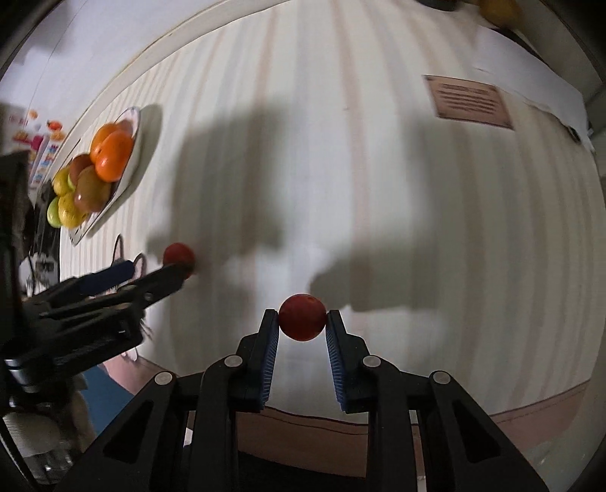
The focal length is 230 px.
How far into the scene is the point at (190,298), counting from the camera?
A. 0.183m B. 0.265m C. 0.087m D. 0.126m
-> A
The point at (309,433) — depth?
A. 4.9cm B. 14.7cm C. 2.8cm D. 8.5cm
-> B
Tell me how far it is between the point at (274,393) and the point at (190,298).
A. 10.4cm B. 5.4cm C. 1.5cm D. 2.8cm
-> A
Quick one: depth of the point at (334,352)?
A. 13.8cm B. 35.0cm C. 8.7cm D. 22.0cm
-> C
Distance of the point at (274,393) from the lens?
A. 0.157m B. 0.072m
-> A
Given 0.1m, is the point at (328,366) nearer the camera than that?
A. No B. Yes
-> A
